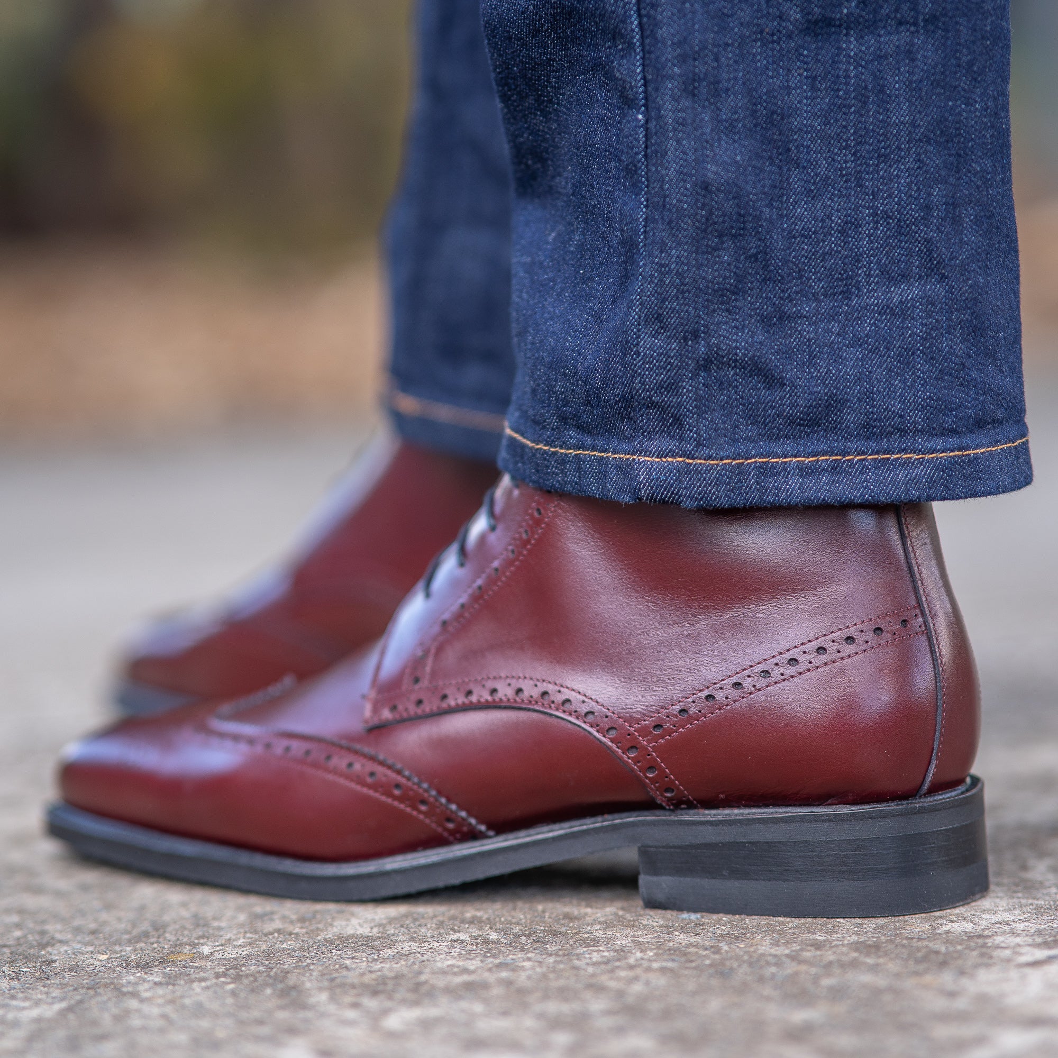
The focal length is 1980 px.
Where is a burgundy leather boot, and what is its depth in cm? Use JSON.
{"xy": [596, 726], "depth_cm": 64.0}
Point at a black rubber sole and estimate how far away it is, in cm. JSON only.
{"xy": [663, 839], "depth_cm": 63.8}
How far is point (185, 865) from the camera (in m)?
0.700
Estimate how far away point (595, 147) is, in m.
0.623
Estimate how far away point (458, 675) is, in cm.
66.3
